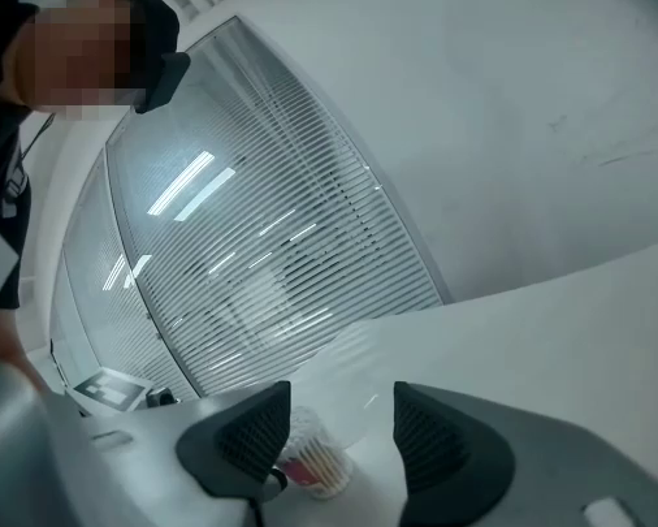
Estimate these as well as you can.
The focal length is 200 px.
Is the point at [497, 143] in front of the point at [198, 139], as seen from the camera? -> Yes
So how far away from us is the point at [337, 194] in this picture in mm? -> Roughly 618 mm
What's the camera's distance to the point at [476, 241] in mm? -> Roughly 510 mm
